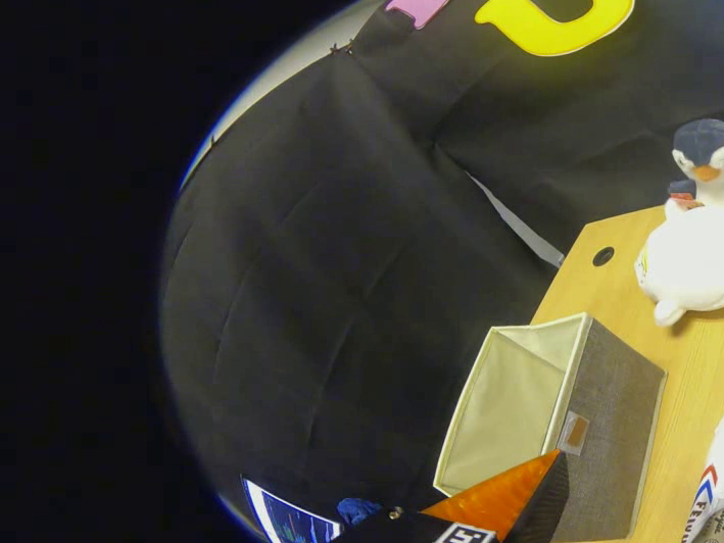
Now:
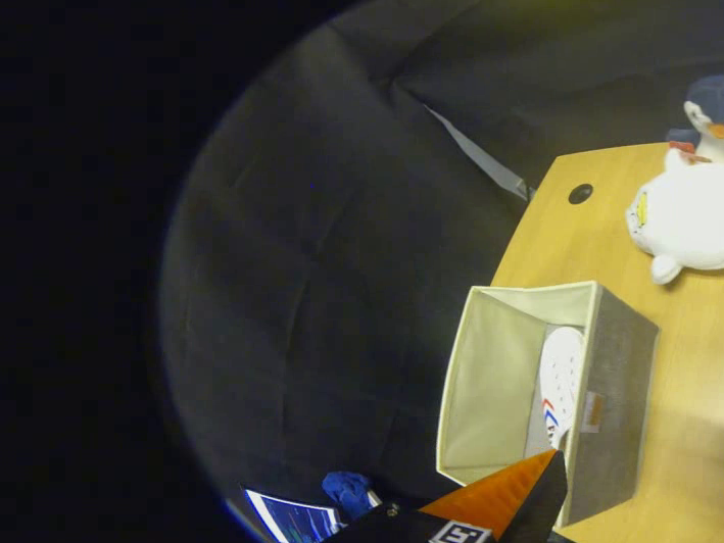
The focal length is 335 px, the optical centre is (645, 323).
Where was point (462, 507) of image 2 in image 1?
on the gripper
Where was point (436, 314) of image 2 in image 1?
hidden
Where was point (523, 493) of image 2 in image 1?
on the gripper
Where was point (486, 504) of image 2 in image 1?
on the gripper
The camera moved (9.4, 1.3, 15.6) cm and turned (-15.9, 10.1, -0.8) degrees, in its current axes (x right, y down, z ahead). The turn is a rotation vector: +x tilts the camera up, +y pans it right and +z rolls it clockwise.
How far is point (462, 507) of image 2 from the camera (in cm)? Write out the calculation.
Match in image 1: it moves with the camera, so can't triangulate
Depth: about 8.4 cm
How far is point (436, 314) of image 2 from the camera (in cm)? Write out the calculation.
Match in image 1: hidden, so can't triangulate
Depth: about 80.7 cm
